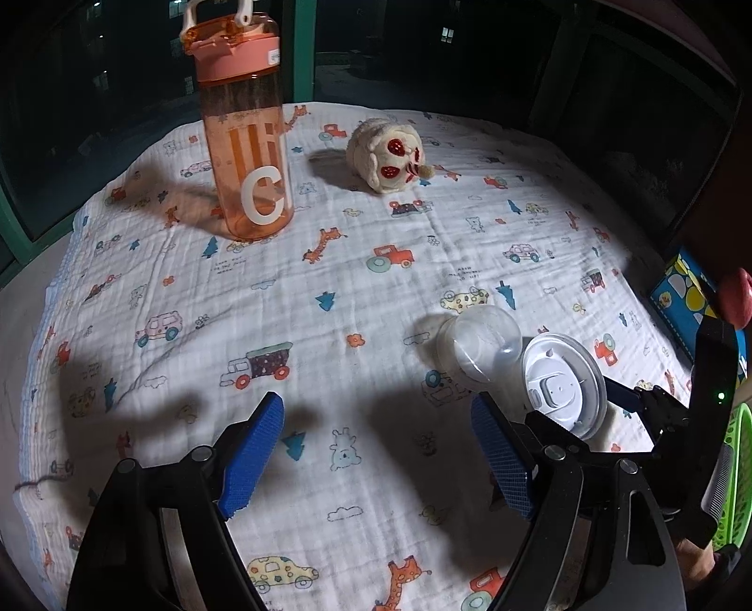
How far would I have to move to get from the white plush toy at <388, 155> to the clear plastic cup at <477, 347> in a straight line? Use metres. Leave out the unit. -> 0.210
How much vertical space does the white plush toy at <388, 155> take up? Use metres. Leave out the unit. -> 0.078
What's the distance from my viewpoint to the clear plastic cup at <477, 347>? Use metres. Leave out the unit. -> 0.208
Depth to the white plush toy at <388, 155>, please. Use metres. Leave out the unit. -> 0.266
